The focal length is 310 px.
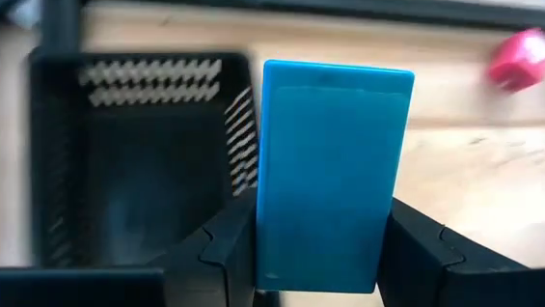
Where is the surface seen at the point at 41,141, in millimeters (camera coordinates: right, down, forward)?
(-118, -6, 162)

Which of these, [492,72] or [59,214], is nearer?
[59,214]

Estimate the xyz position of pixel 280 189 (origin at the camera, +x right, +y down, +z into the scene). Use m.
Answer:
(0.002, 0.009, 0.078)

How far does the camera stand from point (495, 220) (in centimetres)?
26.5

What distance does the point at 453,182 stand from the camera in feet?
0.861

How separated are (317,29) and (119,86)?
0.160m

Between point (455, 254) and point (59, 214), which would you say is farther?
point (59, 214)

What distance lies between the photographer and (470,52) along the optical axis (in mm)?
294

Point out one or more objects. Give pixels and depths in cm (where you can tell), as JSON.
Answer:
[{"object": "flat blue block", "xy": [332, 169], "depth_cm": 7.6}, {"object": "black mesh basket", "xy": [134, 160]}]

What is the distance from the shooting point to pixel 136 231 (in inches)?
7.93

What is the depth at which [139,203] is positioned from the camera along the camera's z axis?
0.672 ft

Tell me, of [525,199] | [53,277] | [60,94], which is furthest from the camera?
[525,199]

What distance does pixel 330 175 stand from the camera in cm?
7.6

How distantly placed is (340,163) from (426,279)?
0.031 m

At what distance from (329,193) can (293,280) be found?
0.027 metres

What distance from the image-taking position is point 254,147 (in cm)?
19.3

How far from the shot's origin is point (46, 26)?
19.4 centimetres

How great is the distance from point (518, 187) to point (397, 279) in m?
0.279
